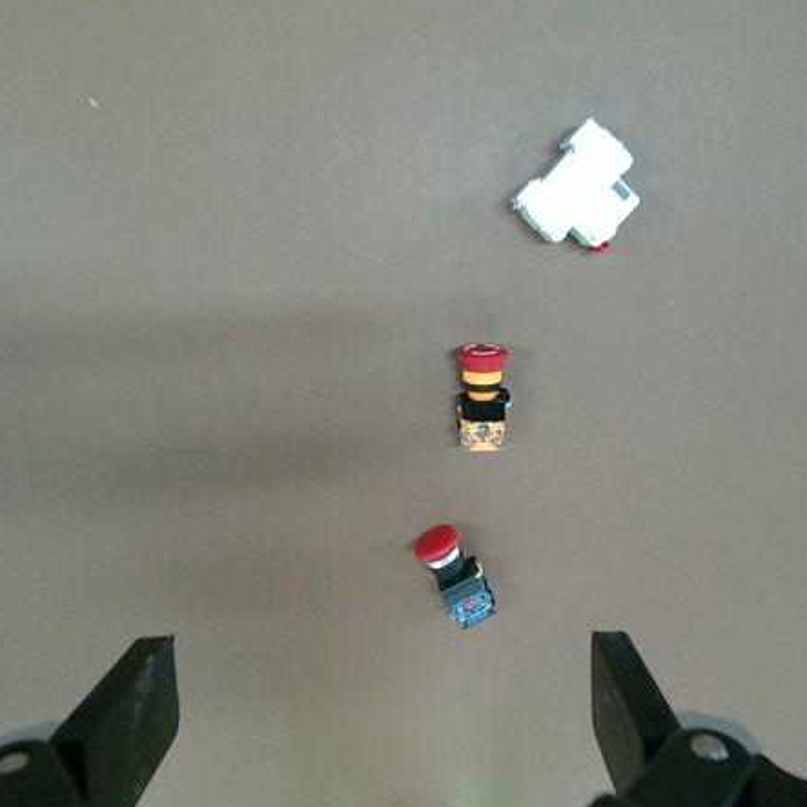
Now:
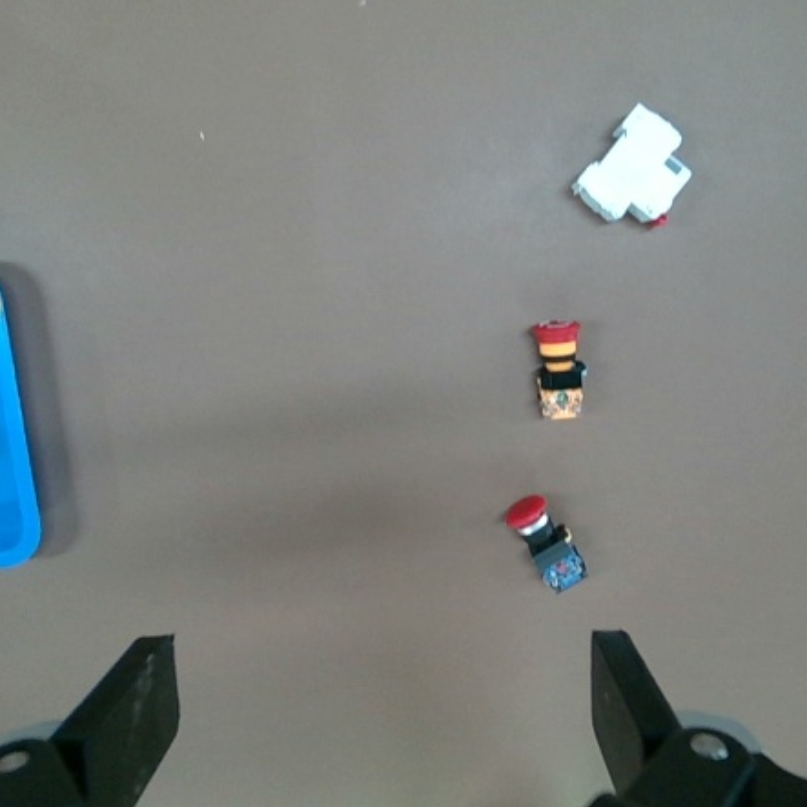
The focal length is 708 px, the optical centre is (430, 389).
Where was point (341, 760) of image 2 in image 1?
[227, 783]
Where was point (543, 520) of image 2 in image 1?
[454, 554]
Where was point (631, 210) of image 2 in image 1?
[572, 233]
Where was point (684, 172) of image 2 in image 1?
[631, 198]
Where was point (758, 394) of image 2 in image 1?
[687, 435]
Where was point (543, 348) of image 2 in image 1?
[467, 375]
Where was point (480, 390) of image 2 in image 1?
[395, 412]
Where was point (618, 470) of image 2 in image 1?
[536, 504]
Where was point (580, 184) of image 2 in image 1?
[519, 201]
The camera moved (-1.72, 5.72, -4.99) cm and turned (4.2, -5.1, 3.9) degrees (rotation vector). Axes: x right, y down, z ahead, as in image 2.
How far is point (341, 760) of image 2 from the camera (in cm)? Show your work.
In image 1: (227, 783)
Lens distortion: small
With the camera's turn undone = (227, 783) rotated by (-4.2, 5.1, -3.9) degrees = (316, 856)
Parallax in y = 856 − 760 = 96 px
Pixels from centre = 856 − 389 = 467 px
Depth = (focal length × move down − pixels from centre × move ahead) / parallax = (708 × 5.72 − 467 × (-4.99)) / 96 = (4049.76 − (-2330.33)) / 96 = 6380.09 / 96 = 66.5 cm
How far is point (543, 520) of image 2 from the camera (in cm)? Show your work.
In image 1: (454, 554)
Lens distortion: small
With the camera's turn undone = (454, 554) rotated by (-4.2, 5.1, -3.9) degrees = (532, 607)
Parallax in y = 607 − 520 = 87 px
Pixels from centre = 607 − 389 = 218 px
Depth = (focal length × move down − pixels from centre × move ahead) / parallax = (708 × 5.72 − 218 × (-4.99)) / 87 = (4049.76 − (-1087.82)) / 87 = 5137.58 / 87 = 59.1 cm
